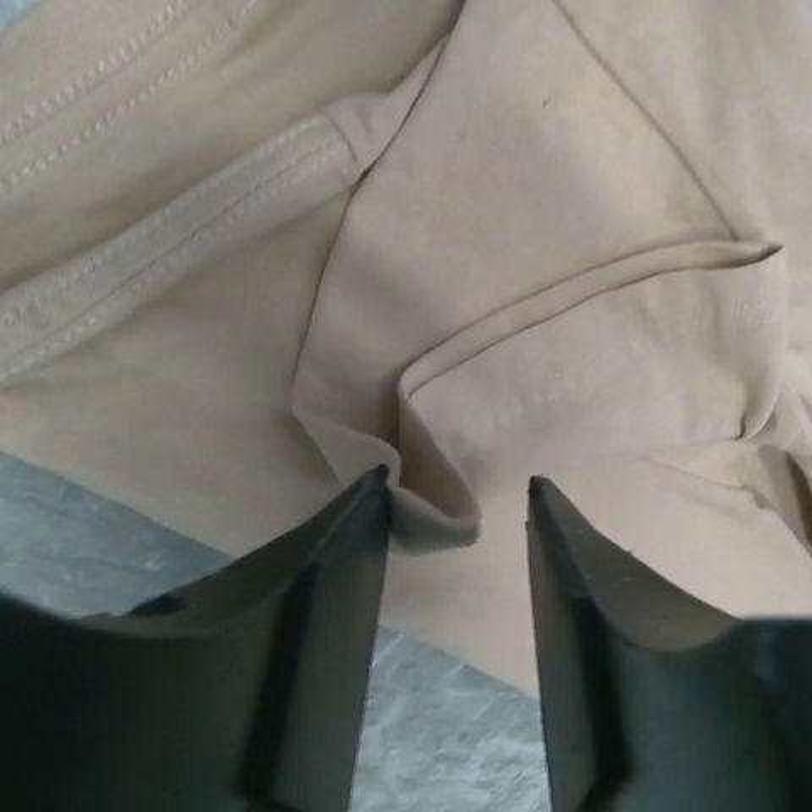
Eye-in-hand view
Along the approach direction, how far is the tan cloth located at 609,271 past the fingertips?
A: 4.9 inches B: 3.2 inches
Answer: B
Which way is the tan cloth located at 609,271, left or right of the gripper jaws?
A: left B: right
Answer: B
